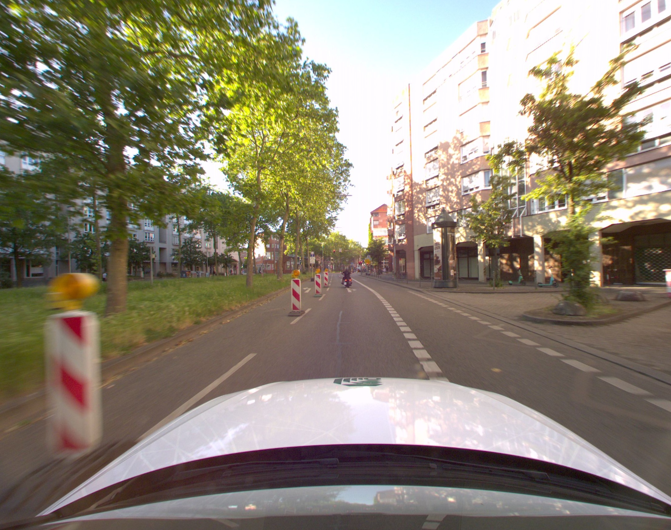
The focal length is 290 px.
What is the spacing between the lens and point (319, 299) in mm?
14906

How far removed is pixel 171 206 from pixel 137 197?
1.18 meters

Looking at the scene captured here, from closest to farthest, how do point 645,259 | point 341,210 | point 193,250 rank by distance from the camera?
point 645,259, point 341,210, point 193,250

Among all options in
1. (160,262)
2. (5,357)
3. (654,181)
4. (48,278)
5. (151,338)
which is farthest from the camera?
(160,262)

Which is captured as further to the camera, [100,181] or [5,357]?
[100,181]

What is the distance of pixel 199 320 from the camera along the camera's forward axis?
7.99 m

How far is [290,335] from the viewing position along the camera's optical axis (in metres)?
6.90

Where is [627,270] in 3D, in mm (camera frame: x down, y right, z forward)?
(304, 17176, 15975)

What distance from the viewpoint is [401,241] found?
32.8 m

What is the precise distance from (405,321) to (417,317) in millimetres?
725

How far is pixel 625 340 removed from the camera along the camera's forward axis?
544 cm

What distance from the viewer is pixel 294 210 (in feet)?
118

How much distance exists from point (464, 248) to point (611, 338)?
23316 millimetres

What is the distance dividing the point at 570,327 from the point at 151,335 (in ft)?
31.1

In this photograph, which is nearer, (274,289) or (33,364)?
(33,364)

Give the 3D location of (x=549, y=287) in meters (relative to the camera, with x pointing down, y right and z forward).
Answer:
(1.30, 12.42, 16.06)

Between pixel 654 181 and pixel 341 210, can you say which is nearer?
pixel 654 181

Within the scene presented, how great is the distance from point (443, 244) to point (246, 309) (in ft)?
43.6

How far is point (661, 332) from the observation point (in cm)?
583

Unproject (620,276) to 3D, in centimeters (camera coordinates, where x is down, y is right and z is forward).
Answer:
(69, 1708, 1631)

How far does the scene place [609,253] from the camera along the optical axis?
1676 cm

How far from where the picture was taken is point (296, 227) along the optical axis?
47.7 metres

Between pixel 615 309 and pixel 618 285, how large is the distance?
1132 cm
